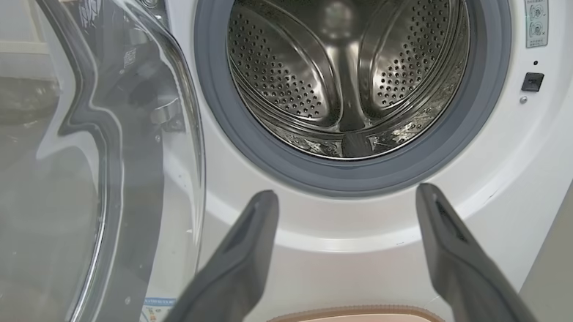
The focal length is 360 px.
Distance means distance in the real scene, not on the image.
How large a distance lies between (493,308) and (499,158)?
1.284 ft

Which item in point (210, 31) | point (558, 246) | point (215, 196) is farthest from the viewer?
point (558, 246)

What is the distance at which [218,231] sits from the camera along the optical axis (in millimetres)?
433

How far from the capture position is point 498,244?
439 mm

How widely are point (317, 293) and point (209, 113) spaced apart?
284 mm

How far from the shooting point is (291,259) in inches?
18.30

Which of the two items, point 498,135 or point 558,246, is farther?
point 558,246

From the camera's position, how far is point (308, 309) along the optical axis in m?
0.516

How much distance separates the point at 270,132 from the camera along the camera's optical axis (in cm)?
40.7

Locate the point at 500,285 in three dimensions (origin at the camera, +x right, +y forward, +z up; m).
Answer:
(0.041, 0.064, -0.024)

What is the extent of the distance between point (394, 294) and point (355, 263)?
8.7cm

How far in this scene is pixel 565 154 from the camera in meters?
0.362

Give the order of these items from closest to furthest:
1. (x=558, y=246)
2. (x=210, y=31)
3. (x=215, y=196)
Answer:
(x=210, y=31)
(x=215, y=196)
(x=558, y=246)

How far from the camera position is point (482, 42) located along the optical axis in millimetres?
323

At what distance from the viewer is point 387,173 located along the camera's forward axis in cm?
42.1

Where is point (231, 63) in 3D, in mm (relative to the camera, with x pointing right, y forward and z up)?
(-54, 368, 98)

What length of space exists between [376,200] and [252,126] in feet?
0.573

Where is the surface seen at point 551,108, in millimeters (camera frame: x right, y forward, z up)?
(289, 343, 56)

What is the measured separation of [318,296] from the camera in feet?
1.638

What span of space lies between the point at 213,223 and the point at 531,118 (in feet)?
1.237

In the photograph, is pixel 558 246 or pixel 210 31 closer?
pixel 210 31

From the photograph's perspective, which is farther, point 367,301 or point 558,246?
point 558,246

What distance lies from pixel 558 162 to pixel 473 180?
0.329 ft
